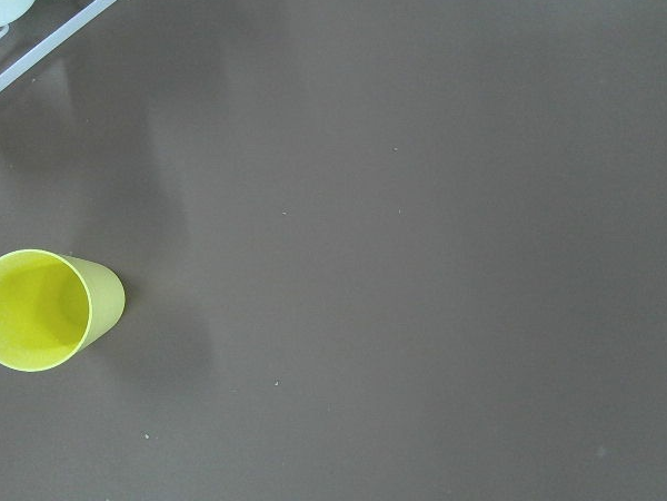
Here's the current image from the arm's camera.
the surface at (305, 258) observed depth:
40 centimetres
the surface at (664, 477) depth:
41 centimetres
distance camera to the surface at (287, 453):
40 centimetres
